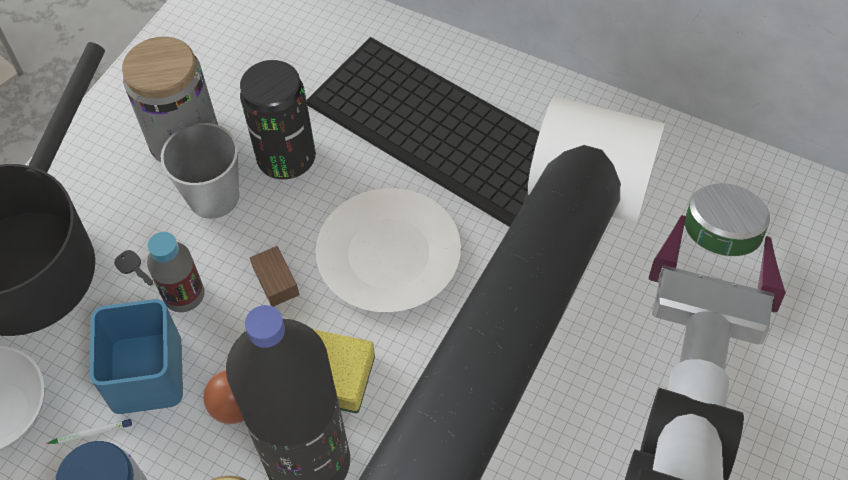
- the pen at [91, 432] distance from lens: 115.6 centimetres.
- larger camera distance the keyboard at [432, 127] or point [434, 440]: The keyboard at [432, 127].
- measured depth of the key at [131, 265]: 126.6 centimetres.
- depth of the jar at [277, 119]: 122.4 centimetres.
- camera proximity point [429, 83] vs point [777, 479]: Point [777, 479].
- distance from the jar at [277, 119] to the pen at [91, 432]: 39.0 centimetres.
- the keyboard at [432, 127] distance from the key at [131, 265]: 39.2 centimetres.
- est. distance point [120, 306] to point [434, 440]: 60.1 centimetres.
